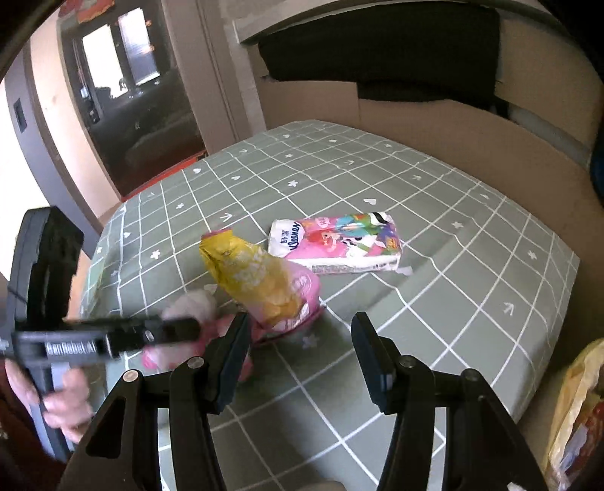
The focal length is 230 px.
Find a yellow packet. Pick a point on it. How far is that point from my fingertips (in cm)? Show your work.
Where the fingertips would meet: pixel (302, 320), depth ≈ 12.9 cm
Yellow packet: pixel (255, 277), depth ≈ 15.8 cm
Ahead = object depth − fingertip depth = 15.8 − 12.9 = 2.9 cm
Right of the fingertips ≈ -3.2 cm
Down from the fingertips ≈ -2.2 cm
Distance = √(ahead² + right² + down²) = √(2.9² + (-3.2)² + (-2.2)²) = 4.8 cm
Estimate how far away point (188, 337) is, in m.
0.140
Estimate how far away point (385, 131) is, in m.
0.382
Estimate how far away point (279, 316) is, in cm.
14.4
